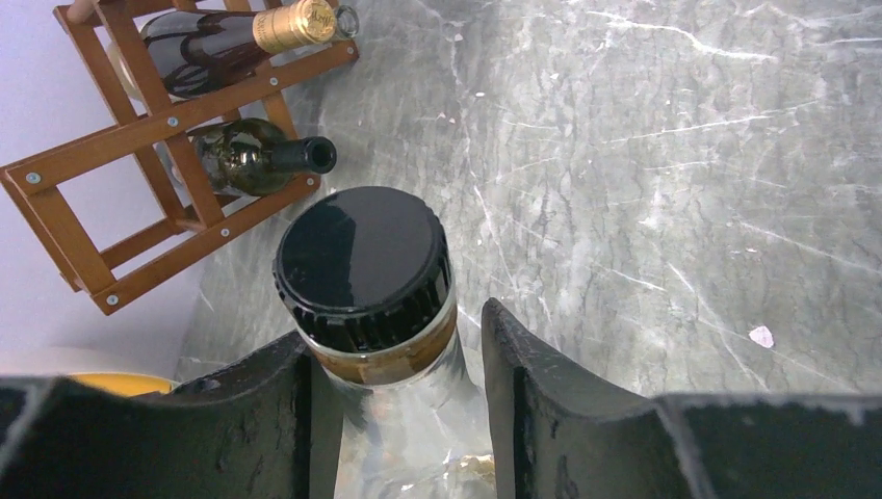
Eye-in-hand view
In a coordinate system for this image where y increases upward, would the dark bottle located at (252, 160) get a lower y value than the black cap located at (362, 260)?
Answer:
No
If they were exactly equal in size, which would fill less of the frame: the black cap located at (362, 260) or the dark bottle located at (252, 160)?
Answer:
The dark bottle
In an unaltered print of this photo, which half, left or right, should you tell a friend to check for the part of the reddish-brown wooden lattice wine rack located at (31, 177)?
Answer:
Left
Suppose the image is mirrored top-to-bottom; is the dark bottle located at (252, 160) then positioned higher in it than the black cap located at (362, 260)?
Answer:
No
